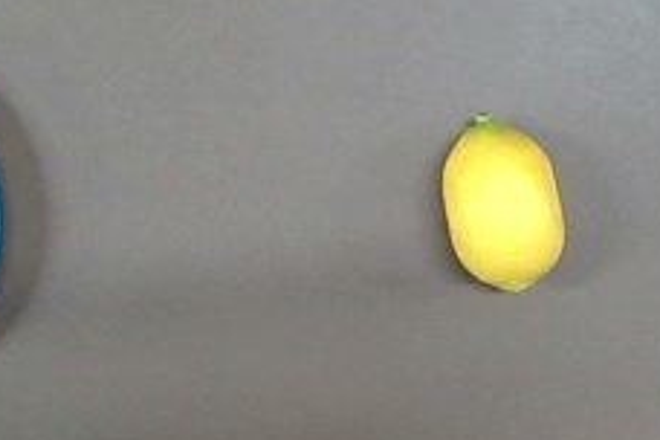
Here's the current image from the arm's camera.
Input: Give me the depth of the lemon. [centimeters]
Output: 56.0
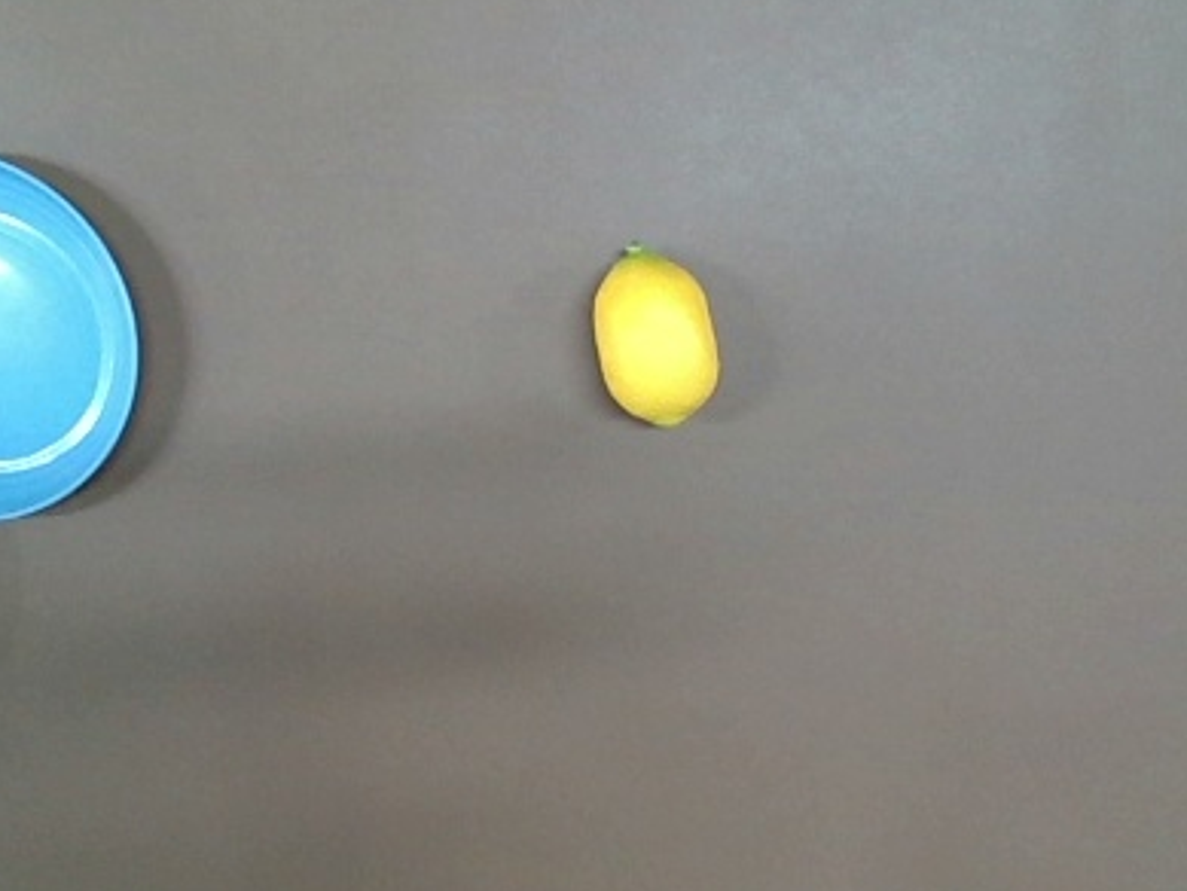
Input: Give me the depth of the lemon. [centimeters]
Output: 57.4
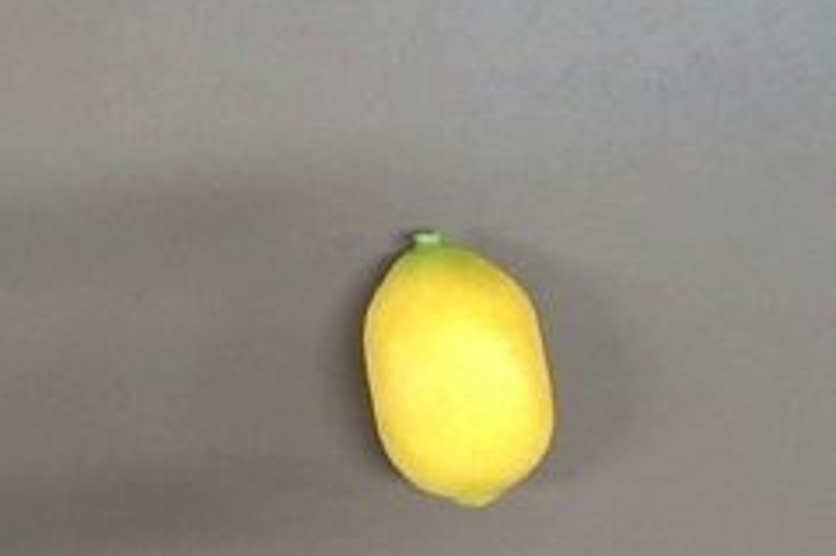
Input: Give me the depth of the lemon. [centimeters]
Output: 42.7
